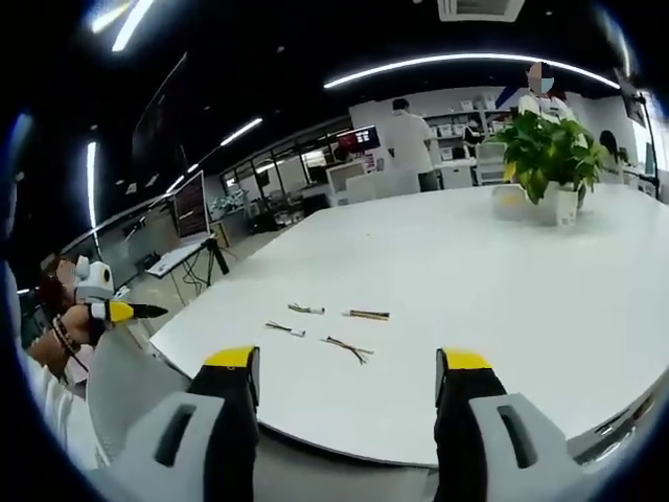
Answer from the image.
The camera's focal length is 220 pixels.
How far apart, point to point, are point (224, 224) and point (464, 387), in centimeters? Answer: 506.0
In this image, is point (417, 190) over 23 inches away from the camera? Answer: yes
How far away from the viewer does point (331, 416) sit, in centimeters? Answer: 19.8
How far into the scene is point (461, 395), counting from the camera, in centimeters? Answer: 6.4
